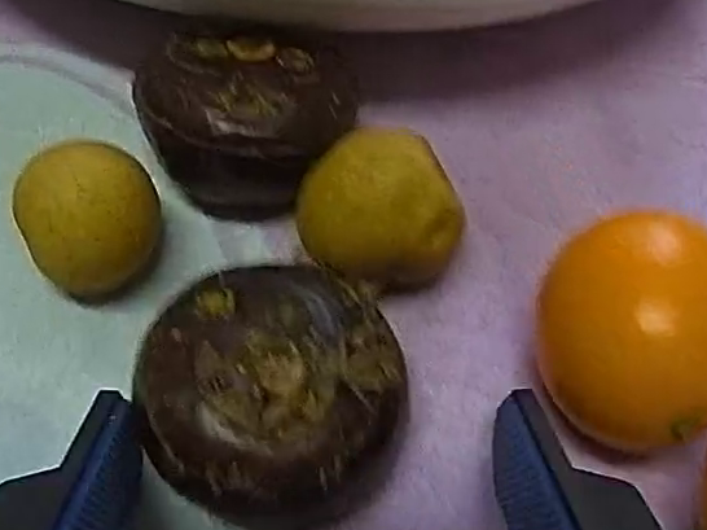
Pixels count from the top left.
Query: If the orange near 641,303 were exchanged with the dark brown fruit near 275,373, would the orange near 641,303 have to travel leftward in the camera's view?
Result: Yes.
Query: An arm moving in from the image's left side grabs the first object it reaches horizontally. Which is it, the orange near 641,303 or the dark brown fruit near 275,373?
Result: The dark brown fruit.
